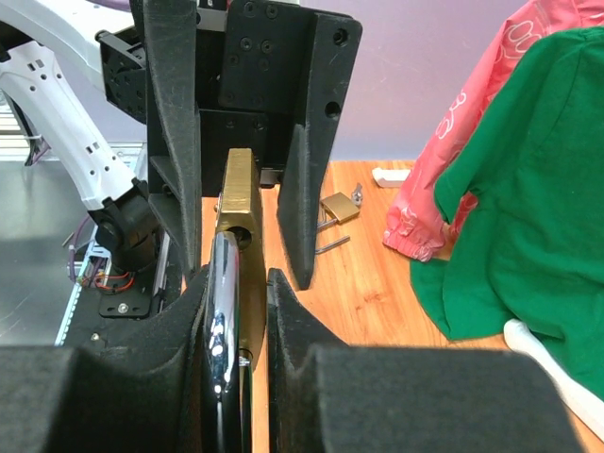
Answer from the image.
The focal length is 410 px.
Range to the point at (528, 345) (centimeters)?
55.8 centimeters
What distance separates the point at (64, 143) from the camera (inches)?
17.4 inches
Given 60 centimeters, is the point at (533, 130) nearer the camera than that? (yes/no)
yes
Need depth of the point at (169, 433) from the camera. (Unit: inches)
2.3 inches
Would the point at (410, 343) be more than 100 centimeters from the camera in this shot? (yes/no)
no
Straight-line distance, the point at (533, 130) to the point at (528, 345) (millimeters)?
286 millimeters
